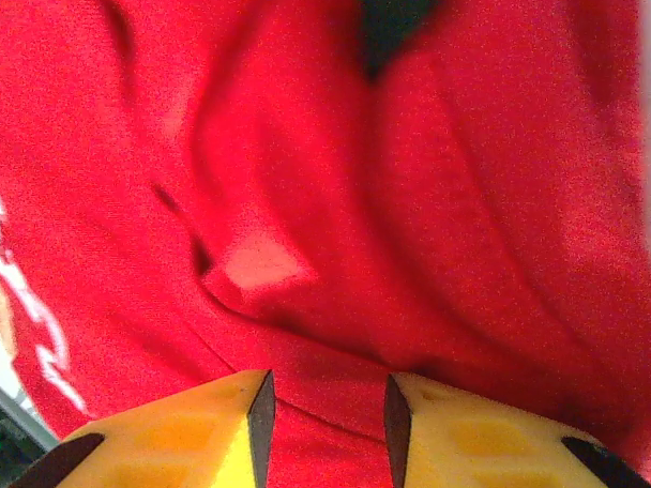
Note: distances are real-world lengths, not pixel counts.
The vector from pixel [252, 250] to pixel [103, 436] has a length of 2 inches.
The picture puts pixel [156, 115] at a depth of 4 inches.
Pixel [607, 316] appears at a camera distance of 3 inches.
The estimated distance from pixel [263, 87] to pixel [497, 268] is 2 inches.
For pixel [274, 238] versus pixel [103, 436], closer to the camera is pixel [103, 436].
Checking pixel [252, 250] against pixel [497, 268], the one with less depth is pixel [497, 268].
